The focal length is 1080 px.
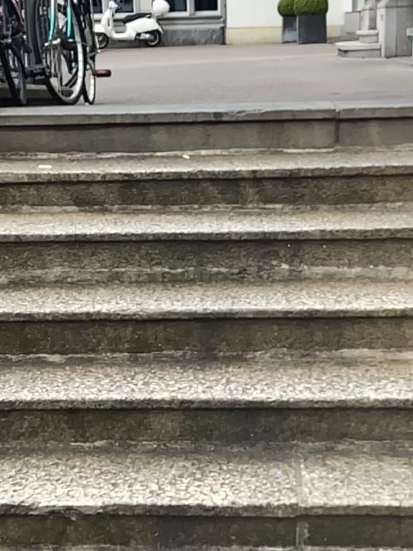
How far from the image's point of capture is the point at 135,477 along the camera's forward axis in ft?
9.54

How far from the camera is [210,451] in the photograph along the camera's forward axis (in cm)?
299

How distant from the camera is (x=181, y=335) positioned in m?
3.37

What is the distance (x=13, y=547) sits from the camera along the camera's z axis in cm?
279

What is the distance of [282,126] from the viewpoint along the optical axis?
4.12 m

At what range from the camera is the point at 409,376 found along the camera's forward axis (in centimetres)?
313

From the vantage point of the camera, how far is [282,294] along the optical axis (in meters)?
3.42

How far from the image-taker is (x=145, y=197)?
3.93 metres

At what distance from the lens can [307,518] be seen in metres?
2.81
